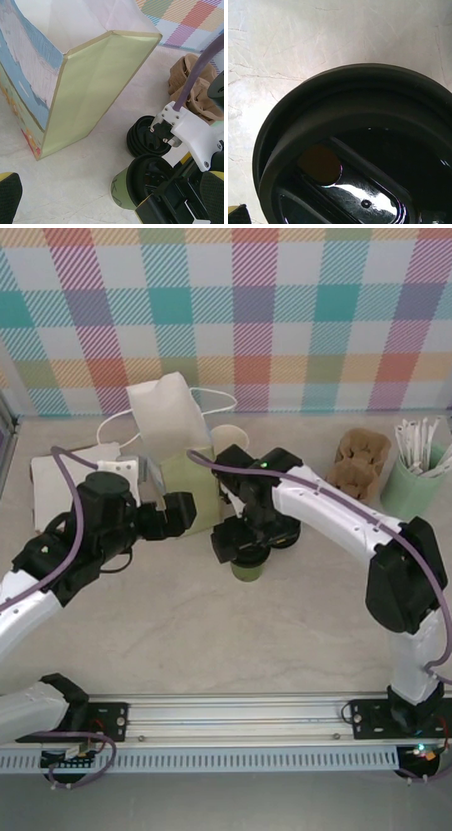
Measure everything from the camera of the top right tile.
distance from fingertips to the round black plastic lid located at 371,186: 2.1 centimeters
